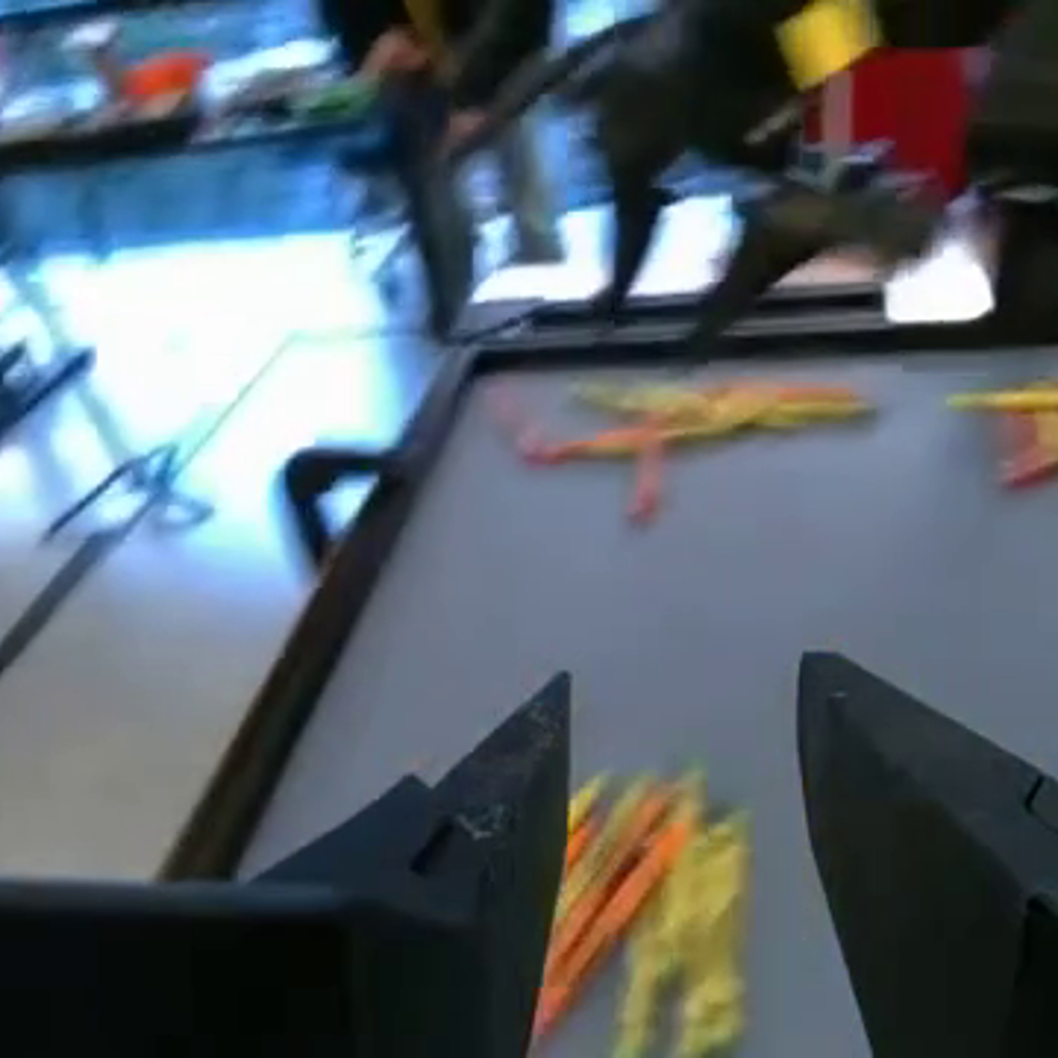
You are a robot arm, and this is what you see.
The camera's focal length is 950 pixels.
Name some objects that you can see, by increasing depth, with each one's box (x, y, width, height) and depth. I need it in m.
1. yellow stick: [676, 814, 73, 244], 0.288 m
2. orange stick: [535, 817, 156, 220], 0.302 m
3. orange stick: [629, 426, 38, 97], 0.505 m
4. orange stick: [532, 426, 129, 35], 0.547 m
5. orange stick: [488, 382, 59, 79], 0.603 m

